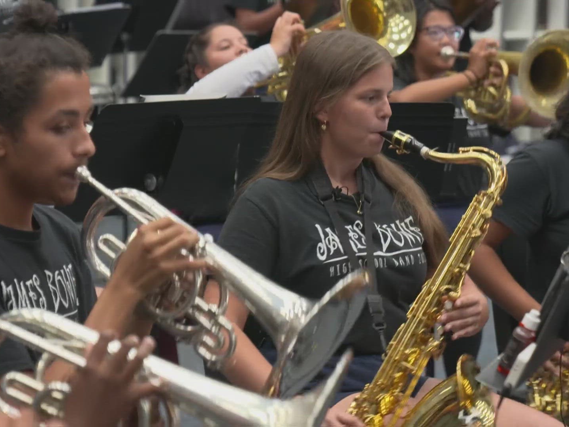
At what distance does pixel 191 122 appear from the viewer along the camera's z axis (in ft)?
23.4

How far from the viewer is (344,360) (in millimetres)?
3623

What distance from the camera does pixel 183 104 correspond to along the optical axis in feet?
23.1

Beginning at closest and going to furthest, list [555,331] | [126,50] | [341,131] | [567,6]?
[555,331] → [341,131] → [126,50] → [567,6]

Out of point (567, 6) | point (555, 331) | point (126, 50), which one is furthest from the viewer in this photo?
point (567, 6)

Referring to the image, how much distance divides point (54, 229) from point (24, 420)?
1.33 m

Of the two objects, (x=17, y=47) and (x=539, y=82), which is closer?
(x=17, y=47)

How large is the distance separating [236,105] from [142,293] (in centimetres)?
312

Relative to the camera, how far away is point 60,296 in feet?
14.6

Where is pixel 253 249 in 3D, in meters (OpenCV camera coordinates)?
(-0.08, 0.09, 5.10)

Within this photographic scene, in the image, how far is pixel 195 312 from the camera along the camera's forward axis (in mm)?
4272

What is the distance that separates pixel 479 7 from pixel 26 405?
7.20 meters

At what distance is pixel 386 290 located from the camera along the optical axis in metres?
5.35

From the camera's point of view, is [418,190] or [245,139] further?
[245,139]

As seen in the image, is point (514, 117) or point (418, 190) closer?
point (418, 190)

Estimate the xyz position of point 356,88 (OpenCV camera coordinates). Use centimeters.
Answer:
(19, -32, 542)

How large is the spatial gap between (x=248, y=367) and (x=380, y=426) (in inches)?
19.5

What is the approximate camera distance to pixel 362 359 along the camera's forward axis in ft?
17.4

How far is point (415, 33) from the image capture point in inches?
354

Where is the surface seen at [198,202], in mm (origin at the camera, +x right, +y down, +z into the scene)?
(-311, -39, 7571)

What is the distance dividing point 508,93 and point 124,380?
6.18 metres

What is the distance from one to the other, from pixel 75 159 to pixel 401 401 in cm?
127

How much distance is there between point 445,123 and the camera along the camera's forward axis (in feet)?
23.4
